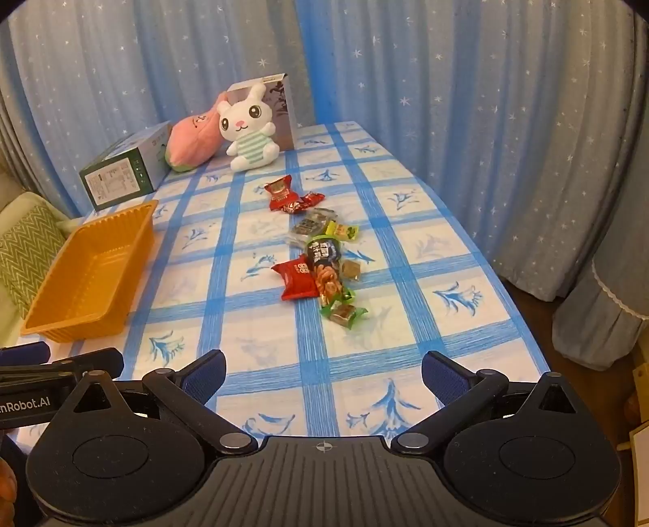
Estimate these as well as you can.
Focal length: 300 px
<question>Could you estimate how far point (574,303) is from the camera (inches)?</question>
<answer>about 36.7 in</answer>
<question>Compute the norm of the vector from point (562,219) to point (346,356). Give it in inches.</question>
<answer>about 45.1 in</answer>
<question>quick q: point (344,260) under 12 in from the cam? Yes or no?</question>
<answer>no</answer>
